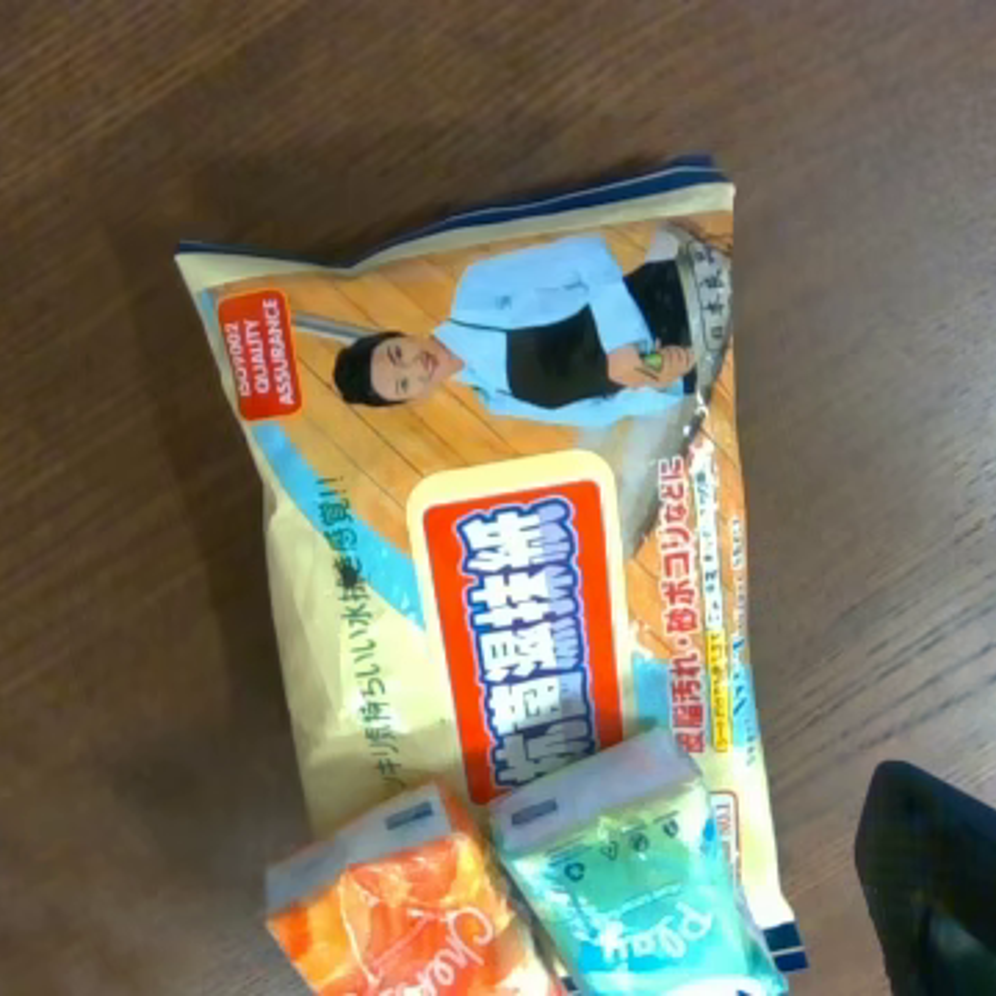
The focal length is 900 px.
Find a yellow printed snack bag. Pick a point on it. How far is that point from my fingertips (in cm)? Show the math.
Where the fingertips would meet: pixel (417, 818), depth ≈ 9.5 cm
Yellow printed snack bag: pixel (482, 377), depth ≈ 20.6 cm
Forward = object depth − fingertip depth = 20.6 − 9.5 = 11.1 cm
Right of the fingertips ≈ 1.4 cm
Down from the fingertips ≈ -6.2 cm
Distance = √(forward² + right² + down²) = √(11.1² + 1.4² + (-6.2)²) = 12.8 cm
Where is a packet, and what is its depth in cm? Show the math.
Position in the image: (604, 831)
Edge pixels: (546, 931), (723, 859)
Size in pixels = √((723 − 546)² + (931 − 859)²) = 191 px
True size ≈ 4.6 cm
Depth = focal length × true size / size in pixels = 900 × 4.6 / 191 = 21.7 cm
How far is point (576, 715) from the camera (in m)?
0.23
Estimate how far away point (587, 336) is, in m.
0.21
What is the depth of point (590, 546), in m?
0.22
